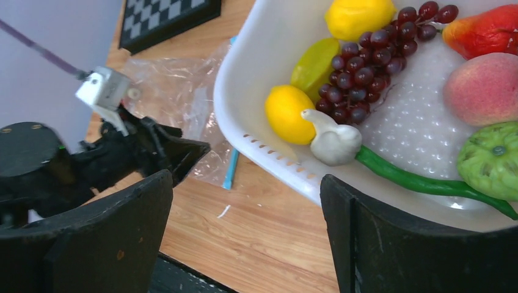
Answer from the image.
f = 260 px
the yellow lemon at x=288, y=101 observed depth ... 32.6 cm
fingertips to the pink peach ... 23.7 cm
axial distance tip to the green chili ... 7.0 cm
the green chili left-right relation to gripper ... Right
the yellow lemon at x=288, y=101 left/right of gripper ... Right
